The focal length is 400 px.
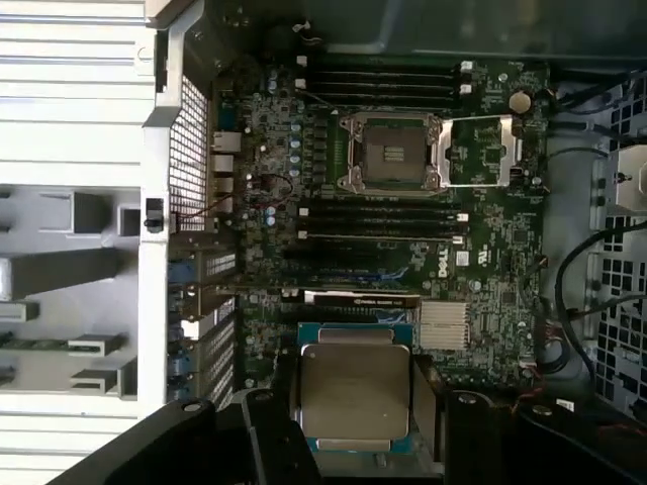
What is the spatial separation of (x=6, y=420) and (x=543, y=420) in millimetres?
515

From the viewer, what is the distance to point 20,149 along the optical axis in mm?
398

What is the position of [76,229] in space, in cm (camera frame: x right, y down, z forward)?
(-22.5, -1.6, 35.9)

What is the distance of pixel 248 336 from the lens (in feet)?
1.247

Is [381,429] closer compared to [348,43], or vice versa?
[381,429]

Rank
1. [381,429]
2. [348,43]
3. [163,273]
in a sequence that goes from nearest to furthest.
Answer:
[381,429], [163,273], [348,43]

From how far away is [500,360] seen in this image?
379mm

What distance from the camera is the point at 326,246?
0.375 metres

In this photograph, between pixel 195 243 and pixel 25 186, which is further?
pixel 25 186

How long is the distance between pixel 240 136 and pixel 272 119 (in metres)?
0.045

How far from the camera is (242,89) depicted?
1.216ft

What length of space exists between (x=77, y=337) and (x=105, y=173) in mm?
165

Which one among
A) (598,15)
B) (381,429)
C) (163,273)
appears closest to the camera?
(381,429)

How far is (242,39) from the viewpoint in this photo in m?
0.335

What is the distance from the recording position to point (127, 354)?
15.69 inches

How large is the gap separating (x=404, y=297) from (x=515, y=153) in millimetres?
158

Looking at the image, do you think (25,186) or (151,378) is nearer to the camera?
(151,378)

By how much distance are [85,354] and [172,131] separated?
245 mm

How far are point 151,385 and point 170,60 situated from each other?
193 mm

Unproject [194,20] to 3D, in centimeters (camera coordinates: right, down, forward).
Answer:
(-7.8, -13.6, 23.7)

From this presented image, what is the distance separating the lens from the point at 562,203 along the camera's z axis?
39.0 cm

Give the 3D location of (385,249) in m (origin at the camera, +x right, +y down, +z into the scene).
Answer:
(0.058, 0.002, 0.377)

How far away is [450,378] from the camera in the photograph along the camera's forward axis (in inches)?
14.95
